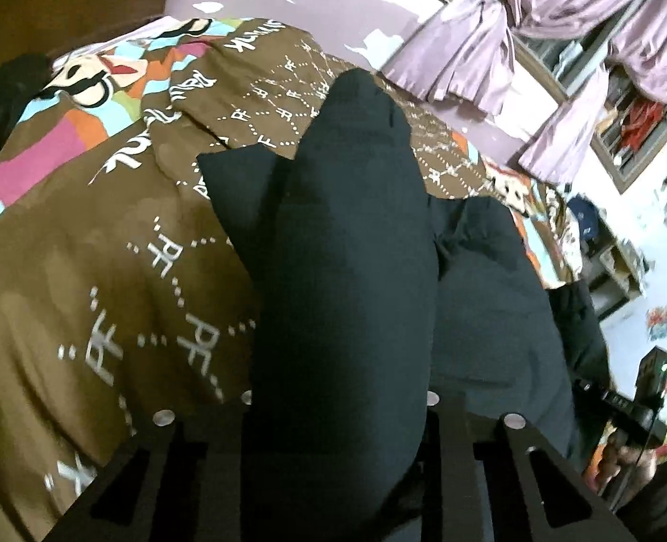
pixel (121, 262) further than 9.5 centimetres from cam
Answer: Yes
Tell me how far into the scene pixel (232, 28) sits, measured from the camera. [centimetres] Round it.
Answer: Approx. 60 centimetres
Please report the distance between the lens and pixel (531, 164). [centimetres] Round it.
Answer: Approx. 111 centimetres
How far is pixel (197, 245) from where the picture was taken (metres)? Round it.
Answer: Approx. 0.21 metres
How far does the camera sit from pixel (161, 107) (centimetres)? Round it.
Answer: Approx. 36 centimetres
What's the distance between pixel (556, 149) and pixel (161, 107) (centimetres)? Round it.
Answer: Approx. 152 centimetres
